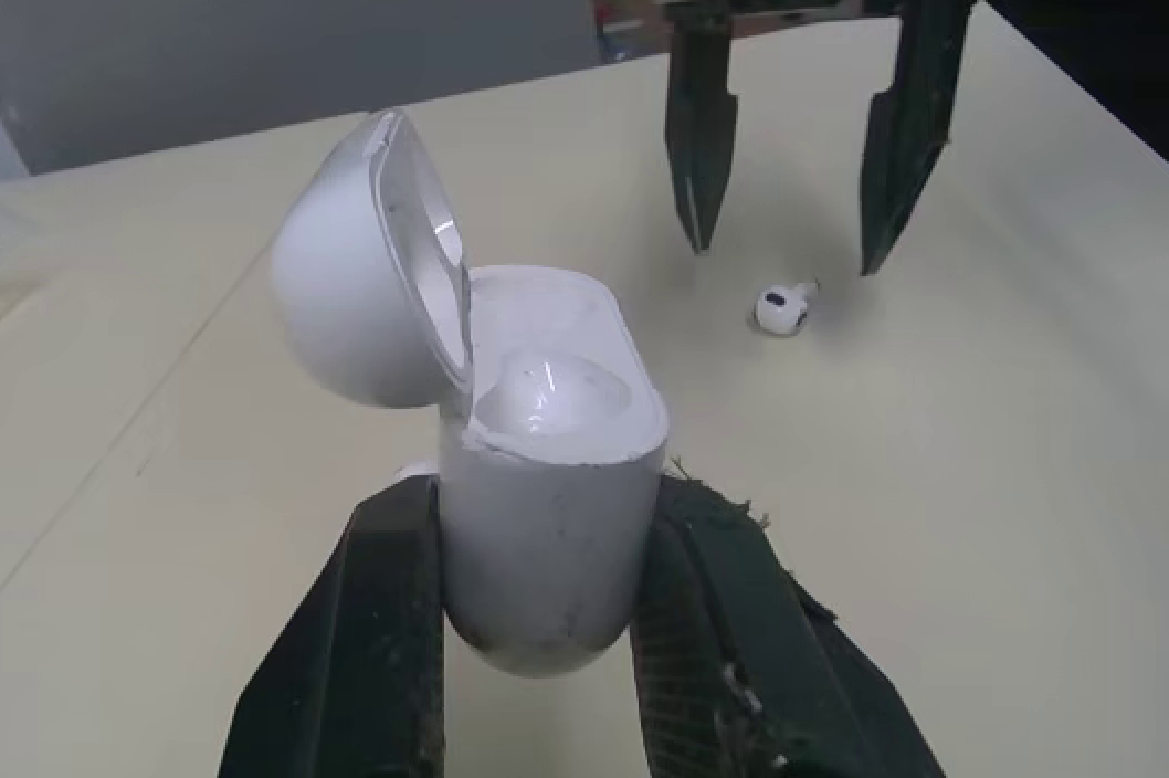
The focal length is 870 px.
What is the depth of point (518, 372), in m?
0.082
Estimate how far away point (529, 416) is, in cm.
7.8
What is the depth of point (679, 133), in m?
0.263
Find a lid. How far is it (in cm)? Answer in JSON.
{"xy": [354, 266], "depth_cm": 6.8}
